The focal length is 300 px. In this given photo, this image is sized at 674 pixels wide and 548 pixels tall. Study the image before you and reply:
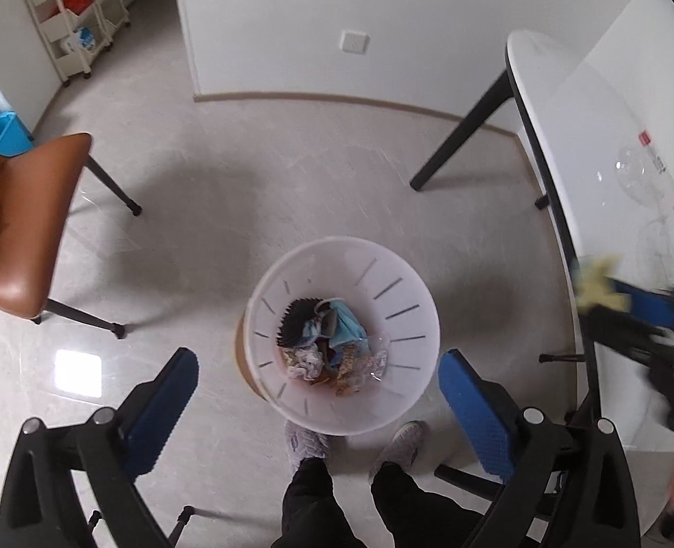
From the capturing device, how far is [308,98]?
1.131 meters

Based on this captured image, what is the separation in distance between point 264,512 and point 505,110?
6.620ft

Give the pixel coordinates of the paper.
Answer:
(598,284)

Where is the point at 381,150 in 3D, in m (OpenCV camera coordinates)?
(0.184, -0.495, 1.124)

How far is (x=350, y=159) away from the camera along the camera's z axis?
3.545ft

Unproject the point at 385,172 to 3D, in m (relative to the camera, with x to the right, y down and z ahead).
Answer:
(0.188, -0.390, 1.094)

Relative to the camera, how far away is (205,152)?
0.979 m

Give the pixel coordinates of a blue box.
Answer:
(6, 133)

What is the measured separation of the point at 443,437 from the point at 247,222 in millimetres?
971

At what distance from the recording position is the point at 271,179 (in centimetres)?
99.4

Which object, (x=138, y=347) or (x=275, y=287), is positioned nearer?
(x=275, y=287)

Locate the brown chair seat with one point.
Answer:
(18, 229)

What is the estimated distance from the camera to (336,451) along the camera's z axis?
788 mm

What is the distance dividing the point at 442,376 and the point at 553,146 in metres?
0.274

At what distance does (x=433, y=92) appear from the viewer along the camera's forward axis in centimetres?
111.4

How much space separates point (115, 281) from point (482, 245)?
134.9 cm

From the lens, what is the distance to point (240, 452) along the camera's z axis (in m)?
0.737

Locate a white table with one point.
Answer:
(562, 111)

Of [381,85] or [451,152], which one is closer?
[451,152]

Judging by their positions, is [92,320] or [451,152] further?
[451,152]

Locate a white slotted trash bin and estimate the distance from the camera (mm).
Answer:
(401,292), 441 mm

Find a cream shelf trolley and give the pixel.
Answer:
[76,16]

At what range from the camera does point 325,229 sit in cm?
97.7
